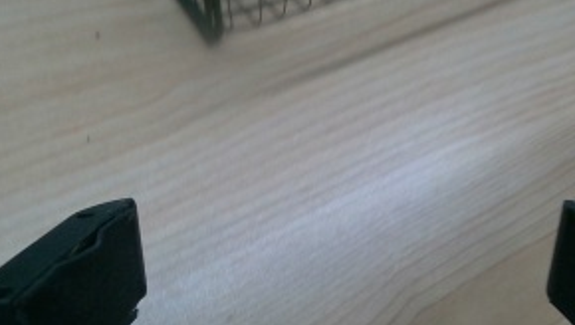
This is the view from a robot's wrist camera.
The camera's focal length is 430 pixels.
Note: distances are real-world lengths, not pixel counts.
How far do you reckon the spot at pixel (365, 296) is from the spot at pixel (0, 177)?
13.2 centimeters
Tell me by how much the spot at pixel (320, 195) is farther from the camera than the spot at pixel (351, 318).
2.6 centimeters
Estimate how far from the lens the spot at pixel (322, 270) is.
13.2 centimeters
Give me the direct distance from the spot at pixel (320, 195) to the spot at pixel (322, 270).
2.8 centimeters
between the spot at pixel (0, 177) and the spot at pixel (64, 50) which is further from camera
the spot at pixel (64, 50)
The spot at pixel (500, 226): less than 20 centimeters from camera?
yes
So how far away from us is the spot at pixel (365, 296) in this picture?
12.7 centimeters
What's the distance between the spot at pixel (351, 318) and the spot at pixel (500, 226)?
6.1 centimeters
